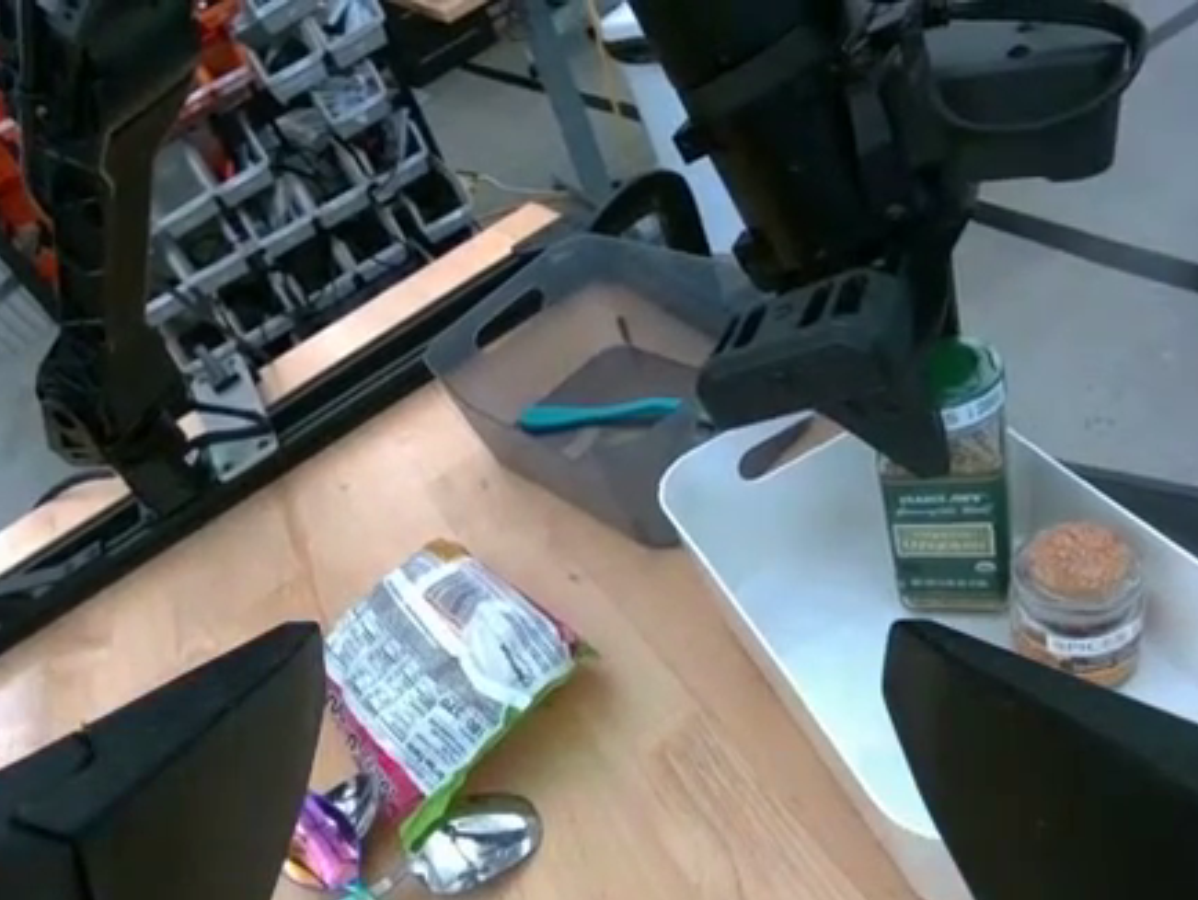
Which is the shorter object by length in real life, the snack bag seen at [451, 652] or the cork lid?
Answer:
the cork lid
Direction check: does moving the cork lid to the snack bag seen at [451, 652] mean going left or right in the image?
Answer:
left
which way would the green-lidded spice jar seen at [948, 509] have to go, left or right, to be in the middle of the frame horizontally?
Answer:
left
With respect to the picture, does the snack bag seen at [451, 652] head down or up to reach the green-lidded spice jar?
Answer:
up
